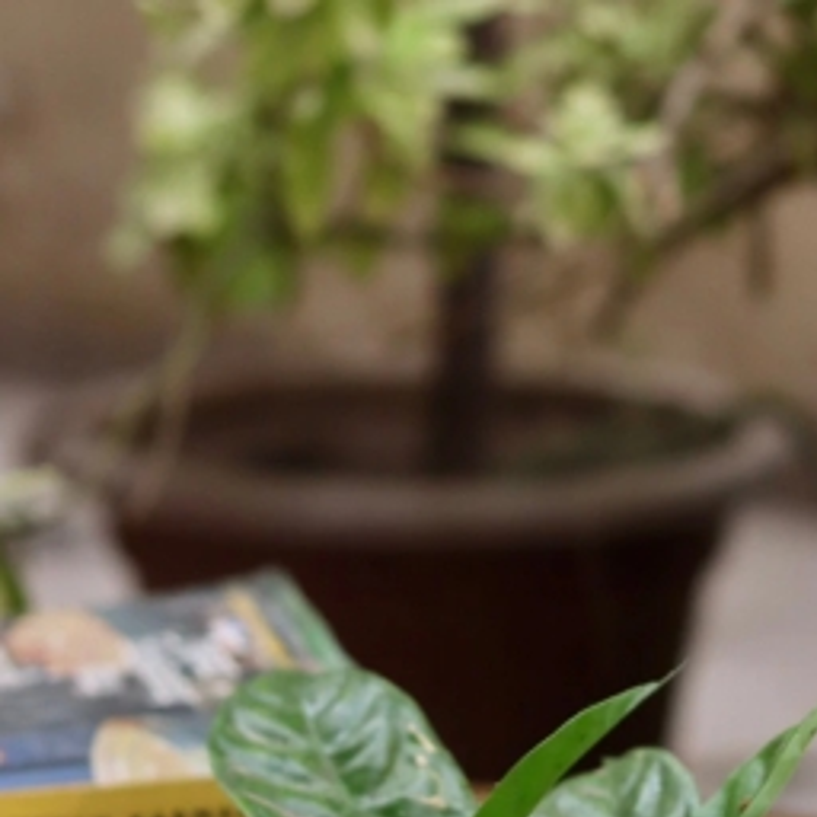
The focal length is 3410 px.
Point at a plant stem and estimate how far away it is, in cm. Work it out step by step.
Pixel: (464, 314)
Edges: (454, 480), (480, 23)
Size in the image = sqrt((480 - 454)^2 + (480 - 23)^2) = 458 px
Physical size: about 23.4 cm
Depth = focal length * physical size / size in the image = 3410 * 23.4 / 458 = 174.2 cm
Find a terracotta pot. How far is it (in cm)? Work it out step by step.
Pixel: (461, 547)
Edges: (46, 451), (697, 572)
Size in the image = sqrt((697 - 46)^2 + (572 - 451)^2) = 662 px
Physical size: about 31.8 cm
Depth = focal length * physical size / size in the image = 3410 * 31.8 / 662 = 163.8 cm
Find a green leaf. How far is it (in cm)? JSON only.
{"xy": [343, 777], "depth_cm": 89.5}
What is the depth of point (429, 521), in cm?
158.6
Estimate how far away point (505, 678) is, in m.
1.654
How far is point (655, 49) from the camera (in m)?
1.436
